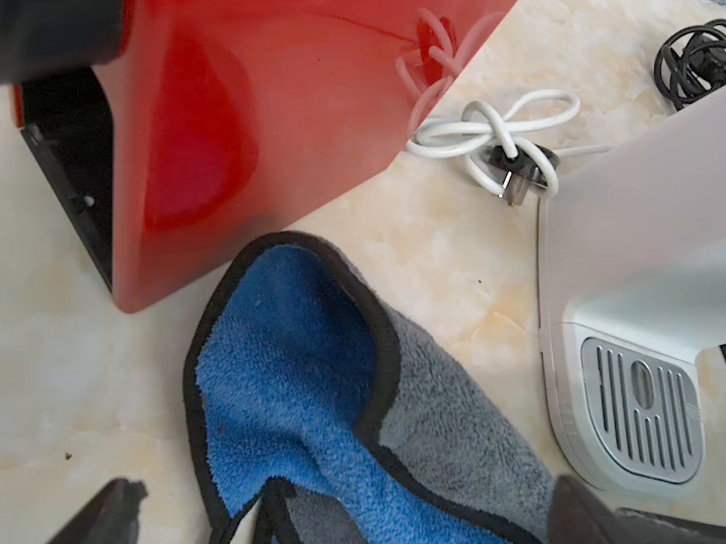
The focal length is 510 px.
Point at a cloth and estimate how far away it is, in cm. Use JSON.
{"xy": [411, 466], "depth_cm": 17.0}
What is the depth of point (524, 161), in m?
0.324
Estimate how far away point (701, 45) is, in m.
0.512
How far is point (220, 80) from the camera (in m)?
0.128
